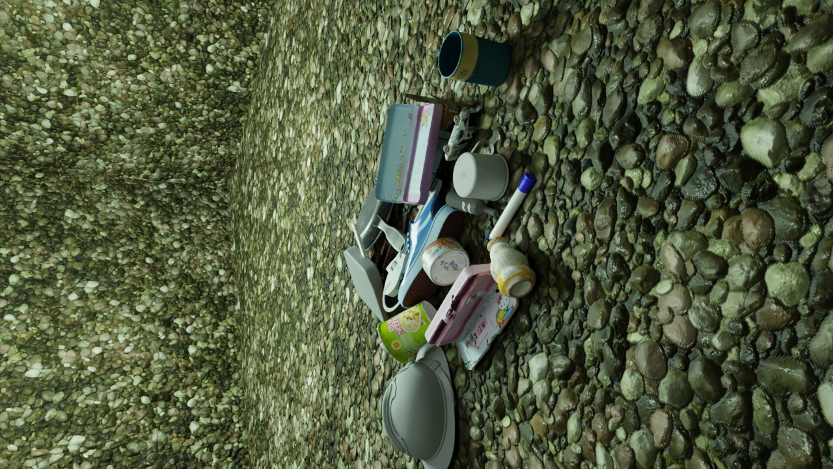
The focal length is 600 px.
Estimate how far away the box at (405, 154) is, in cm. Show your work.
Edge pixels: (415, 105), (400, 203)
Real size ≈ 20.7 cm
Size in pixels = √((415 − 400)² + (203 − 105)²) = 99 px
Depth = focal length × real size ÷ size in pixels = 600 × 20.7 ÷ 99 = 125.5 cm
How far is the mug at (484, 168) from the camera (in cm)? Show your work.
Edge pixels: (482, 140), (482, 200)
Real size ≈ 10.7 cm
Size in pixels = 200 − 140 = 60 px
Depth = focal length × real size ÷ size in pixels = 600 × 10.7 ÷ 60 = 107.0 cm
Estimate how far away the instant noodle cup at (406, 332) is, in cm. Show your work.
Edge pixels: (378, 338), (436, 310)
Real size ≈ 13.0 cm
Size in pixels = √((436 − 378)² + (338 − 310)²) = 64 px
Depth = focal length × real size ÷ size in pixels = 600 × 13.0 ÷ 64 = 121.9 cm
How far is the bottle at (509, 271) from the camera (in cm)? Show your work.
Edge pixels: (494, 239), (523, 296)
Real size ≈ 10.6 cm
Size in pixels = √((523 − 494)² + (296 − 239)²) = 64 px
Depth = focal length × real size ÷ size in pixels = 600 × 10.6 ÷ 64 = 99.4 cm
